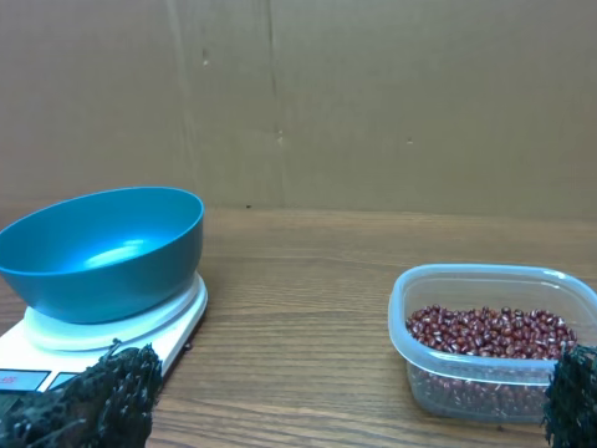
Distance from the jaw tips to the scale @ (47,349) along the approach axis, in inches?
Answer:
6.9 inches.
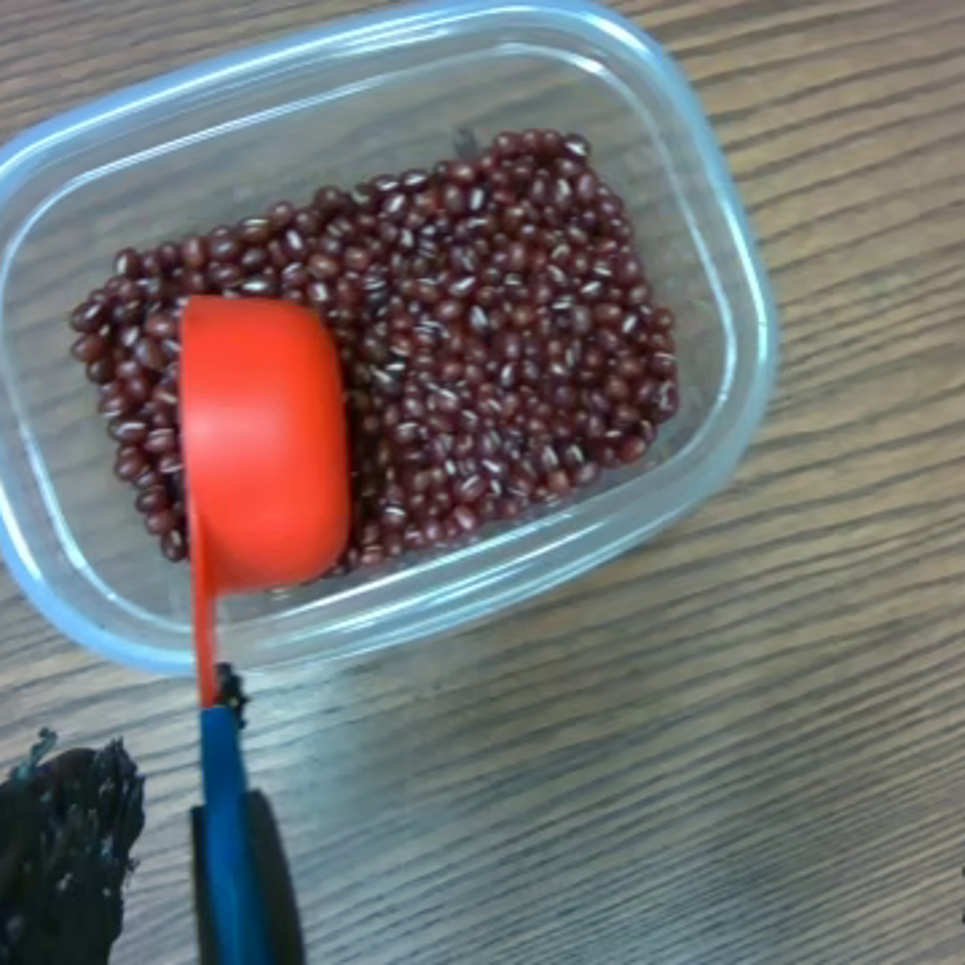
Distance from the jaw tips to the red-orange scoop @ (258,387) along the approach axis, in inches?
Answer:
3.3 inches.
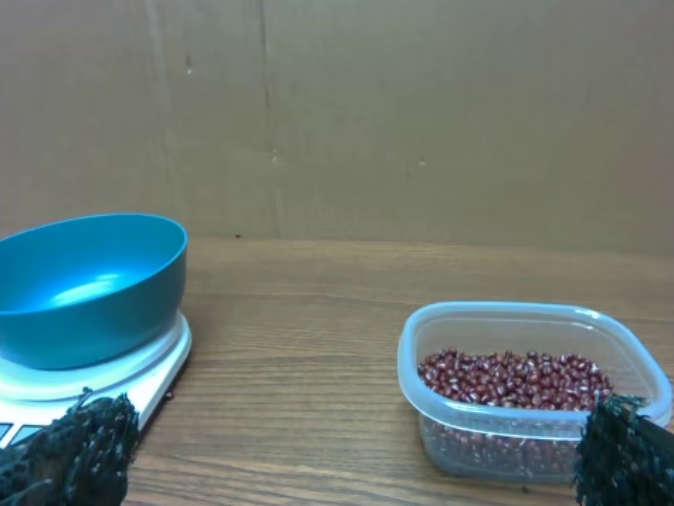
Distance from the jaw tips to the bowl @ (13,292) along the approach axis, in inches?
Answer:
10.2 inches.
